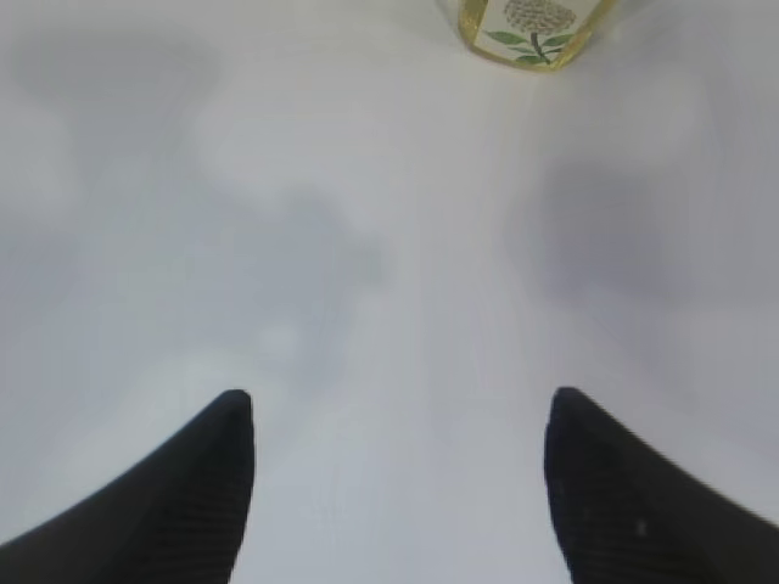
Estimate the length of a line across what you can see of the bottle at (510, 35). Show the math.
Actual span ≈ 5.8 cm
Endpoints: (461, 35), (590, 35)
Span in pixels = 590 - 461 = 129 px
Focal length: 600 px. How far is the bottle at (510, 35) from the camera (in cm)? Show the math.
Distance = focal length · actual span / span in pixels = 600 · 5.8 / 129 = 27.0 cm
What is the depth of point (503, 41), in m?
0.268
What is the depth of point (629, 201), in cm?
28.3
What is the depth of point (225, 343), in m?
0.269
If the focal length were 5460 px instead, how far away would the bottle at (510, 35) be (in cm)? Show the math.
Distance = focal length · actual span / span in pixels = 5460 · 5.8 / 129 = 245.5 cm
